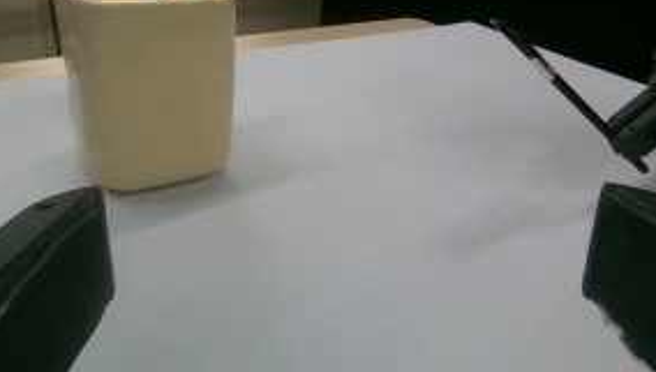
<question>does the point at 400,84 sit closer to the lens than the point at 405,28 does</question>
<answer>yes</answer>
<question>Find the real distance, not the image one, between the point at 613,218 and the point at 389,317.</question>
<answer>approximately 6.5 inches</answer>
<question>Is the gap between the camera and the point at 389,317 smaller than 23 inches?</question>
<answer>yes</answer>
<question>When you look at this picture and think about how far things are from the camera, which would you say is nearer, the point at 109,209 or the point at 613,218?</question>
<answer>the point at 613,218</answer>
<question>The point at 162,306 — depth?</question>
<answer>approximately 8.7 inches</answer>
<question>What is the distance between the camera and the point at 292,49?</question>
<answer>approximately 20.8 inches</answer>
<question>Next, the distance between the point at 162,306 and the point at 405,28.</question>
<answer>approximately 23.6 inches</answer>
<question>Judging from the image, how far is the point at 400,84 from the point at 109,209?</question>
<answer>approximately 12.0 inches</answer>
